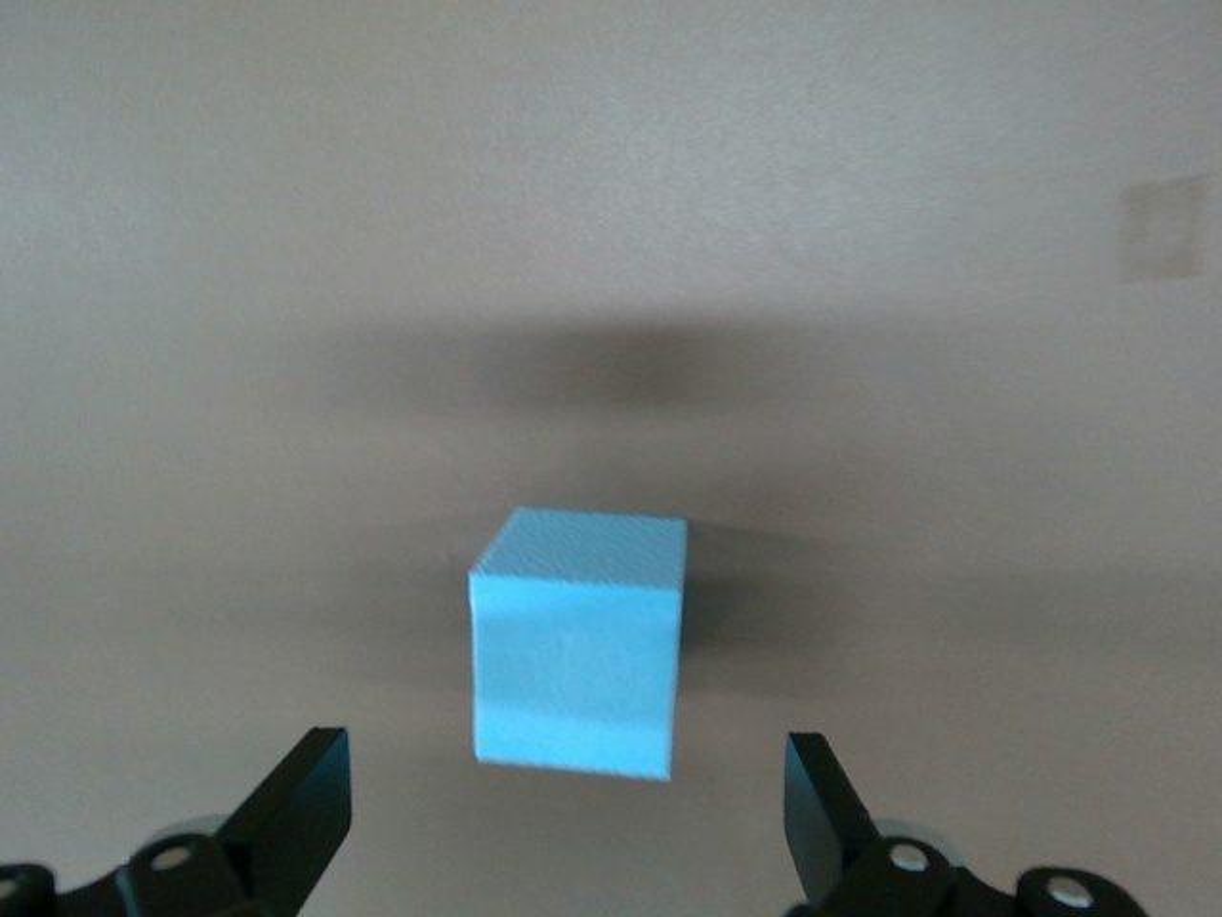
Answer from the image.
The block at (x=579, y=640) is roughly 2.3 in across.
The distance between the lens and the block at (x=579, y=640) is 8.0 in.
